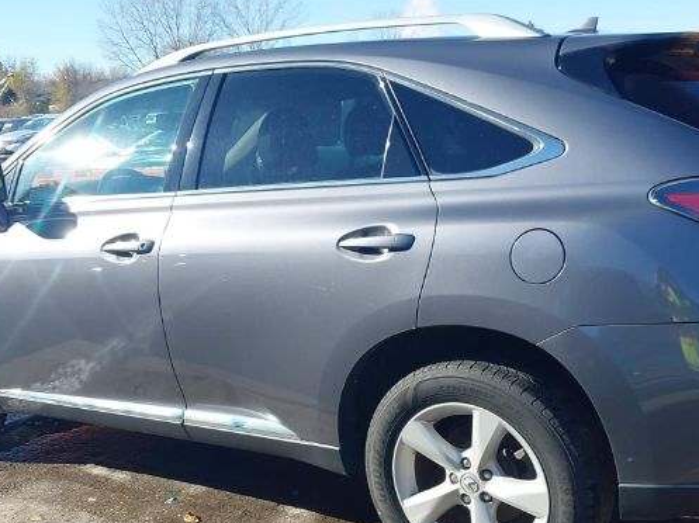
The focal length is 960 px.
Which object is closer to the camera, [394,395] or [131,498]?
[394,395]

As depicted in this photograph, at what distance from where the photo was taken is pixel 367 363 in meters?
3.26

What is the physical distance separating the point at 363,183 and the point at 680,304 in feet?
3.72

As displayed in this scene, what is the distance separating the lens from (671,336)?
8.89ft

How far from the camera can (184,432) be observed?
3.78m

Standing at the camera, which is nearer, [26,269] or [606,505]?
[606,505]

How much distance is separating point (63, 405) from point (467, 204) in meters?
2.14

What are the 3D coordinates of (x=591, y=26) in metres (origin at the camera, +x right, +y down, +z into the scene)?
(0.91, -0.89, 3.68)

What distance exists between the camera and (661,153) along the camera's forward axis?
2827 millimetres

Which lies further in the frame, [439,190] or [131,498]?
[131,498]

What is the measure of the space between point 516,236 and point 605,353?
0.44 meters

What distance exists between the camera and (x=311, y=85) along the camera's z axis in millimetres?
3600

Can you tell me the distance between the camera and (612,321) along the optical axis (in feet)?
9.07

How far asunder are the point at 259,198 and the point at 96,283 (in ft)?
2.76

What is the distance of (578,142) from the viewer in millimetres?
2944

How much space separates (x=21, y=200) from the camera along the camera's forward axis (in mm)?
4337

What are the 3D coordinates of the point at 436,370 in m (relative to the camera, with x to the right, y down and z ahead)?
(0.28, 0.35, 3.09)

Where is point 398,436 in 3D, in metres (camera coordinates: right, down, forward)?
(0.17, 0.59, 3.20)

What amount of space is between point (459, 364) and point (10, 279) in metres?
2.19

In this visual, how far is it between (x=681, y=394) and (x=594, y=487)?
0.40 m

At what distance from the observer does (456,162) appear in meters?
3.15
